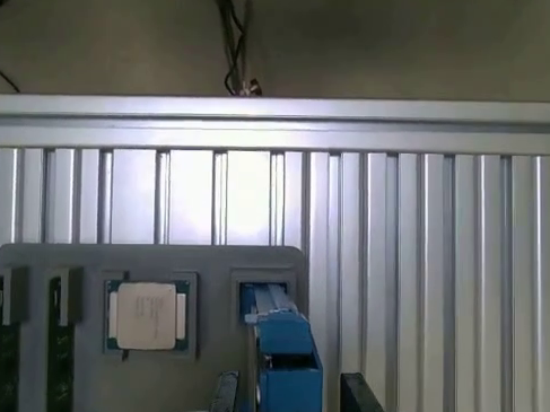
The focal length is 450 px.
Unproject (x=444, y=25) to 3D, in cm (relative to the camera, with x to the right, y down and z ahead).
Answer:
(44.7, -47.8, 119.4)

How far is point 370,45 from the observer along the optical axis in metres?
1.176

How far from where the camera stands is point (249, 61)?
3.793 feet

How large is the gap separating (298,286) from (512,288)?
14.9 cm

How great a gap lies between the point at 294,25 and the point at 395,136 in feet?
3.134

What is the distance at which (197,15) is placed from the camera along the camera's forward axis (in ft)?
3.822

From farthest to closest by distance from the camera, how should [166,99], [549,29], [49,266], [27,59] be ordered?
[549,29], [27,59], [166,99], [49,266]

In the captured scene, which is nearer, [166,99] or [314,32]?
[166,99]

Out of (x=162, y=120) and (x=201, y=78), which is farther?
(x=201, y=78)

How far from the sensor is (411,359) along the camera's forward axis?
0.303 metres

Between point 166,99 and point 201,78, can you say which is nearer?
point 166,99

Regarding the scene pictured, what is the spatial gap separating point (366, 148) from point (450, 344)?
0.478 feet

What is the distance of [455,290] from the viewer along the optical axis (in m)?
0.308

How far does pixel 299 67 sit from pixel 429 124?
899 mm

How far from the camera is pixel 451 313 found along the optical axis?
1.006 ft

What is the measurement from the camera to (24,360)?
0.278m

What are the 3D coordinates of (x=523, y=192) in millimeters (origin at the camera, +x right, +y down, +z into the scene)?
(173, -9, 316)

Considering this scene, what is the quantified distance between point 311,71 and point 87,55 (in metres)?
0.585

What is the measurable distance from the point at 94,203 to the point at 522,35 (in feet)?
4.201

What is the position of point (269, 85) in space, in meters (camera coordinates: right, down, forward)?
(-0.015, -0.312, 1.154)

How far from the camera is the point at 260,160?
0.307 m

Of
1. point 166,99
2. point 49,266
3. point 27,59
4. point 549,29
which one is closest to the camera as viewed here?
point 49,266

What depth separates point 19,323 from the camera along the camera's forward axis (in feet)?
0.915
